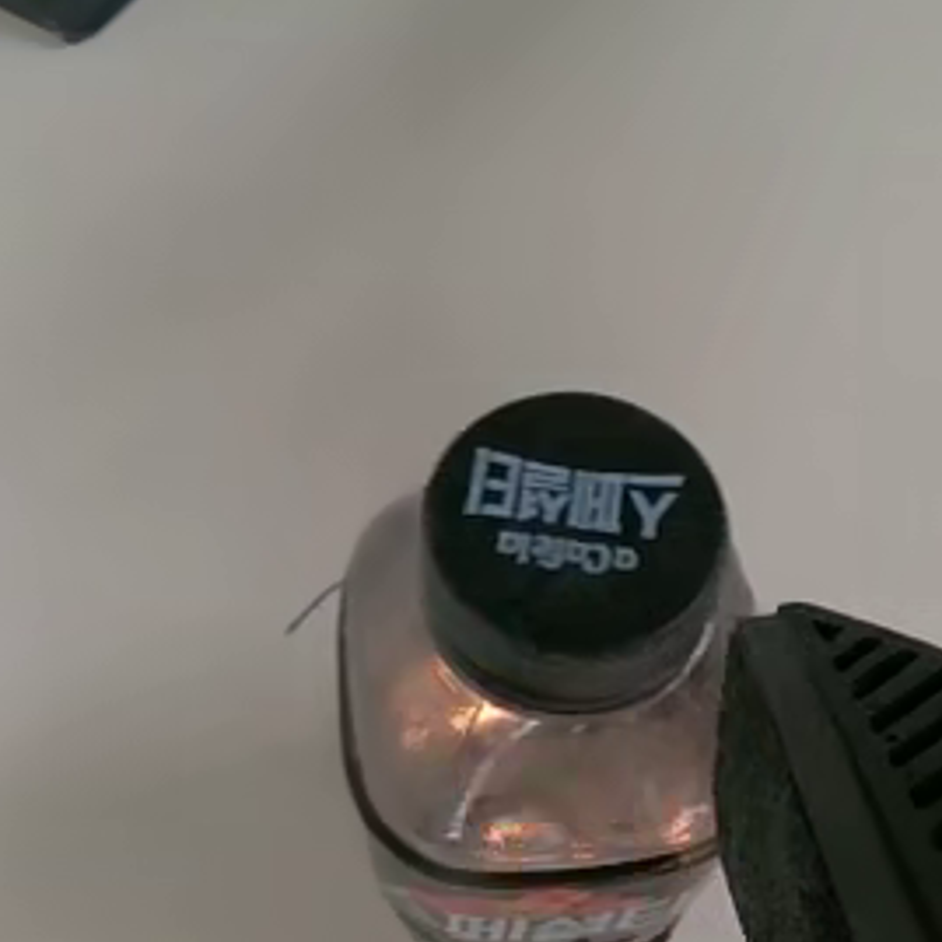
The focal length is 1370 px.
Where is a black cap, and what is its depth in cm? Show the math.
Location: (576, 523)
Endpoints: (576, 393), (576, 709)
Size in the image = 709 − 393 = 316 px
Physical size ≈ 4.1 cm
Depth = focal length × physical size ÷ size in the image = 1370 × 4.1 ÷ 316 = 17.8 cm
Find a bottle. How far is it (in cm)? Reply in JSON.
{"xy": [537, 611], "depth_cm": 16.6}
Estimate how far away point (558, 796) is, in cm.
19.2
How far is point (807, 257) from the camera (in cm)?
39.5
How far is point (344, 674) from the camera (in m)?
0.210
